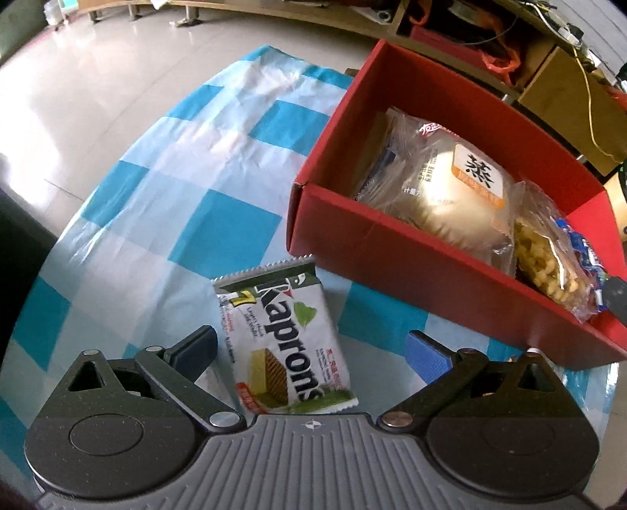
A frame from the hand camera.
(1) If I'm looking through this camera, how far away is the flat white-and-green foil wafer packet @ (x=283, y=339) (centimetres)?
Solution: 14
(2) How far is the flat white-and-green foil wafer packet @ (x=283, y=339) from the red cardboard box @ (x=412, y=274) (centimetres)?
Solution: 7
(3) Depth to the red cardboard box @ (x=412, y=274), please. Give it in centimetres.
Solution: 14
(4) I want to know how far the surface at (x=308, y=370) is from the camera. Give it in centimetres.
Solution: 13
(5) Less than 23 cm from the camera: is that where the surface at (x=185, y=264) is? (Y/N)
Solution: Y
